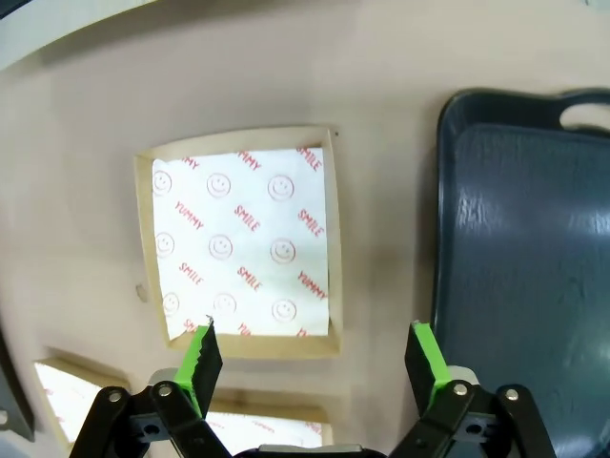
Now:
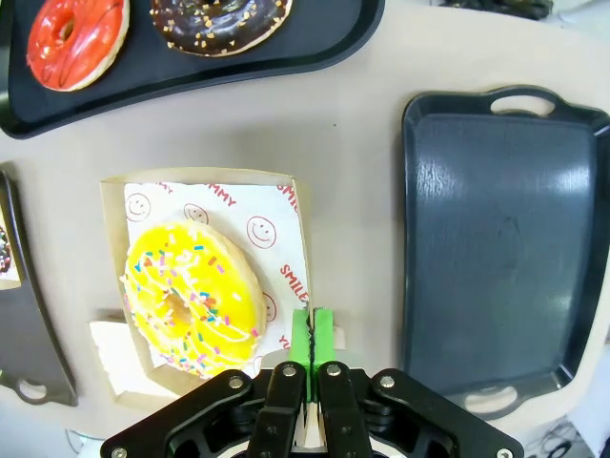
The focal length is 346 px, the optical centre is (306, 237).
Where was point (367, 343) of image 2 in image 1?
[367, 433]
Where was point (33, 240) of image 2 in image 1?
out of view
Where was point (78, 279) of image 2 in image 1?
[26, 309]
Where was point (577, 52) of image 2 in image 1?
out of view
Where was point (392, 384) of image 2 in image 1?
on the gripper
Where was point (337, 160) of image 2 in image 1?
[339, 186]
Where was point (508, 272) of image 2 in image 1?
[563, 348]
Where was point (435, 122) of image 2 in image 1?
[484, 136]
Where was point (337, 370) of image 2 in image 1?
on the gripper
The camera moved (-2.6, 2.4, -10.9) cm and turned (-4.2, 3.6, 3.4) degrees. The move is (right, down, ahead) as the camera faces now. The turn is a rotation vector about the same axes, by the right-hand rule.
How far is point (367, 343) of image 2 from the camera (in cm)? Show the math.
Match in image 1: (367, 433)
Lens distortion: too large to triangulate
Depth ~ 39.2 cm
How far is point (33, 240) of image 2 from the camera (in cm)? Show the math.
Match in image 1: out of view, so can't triangulate
Depth ~ 37.3 cm
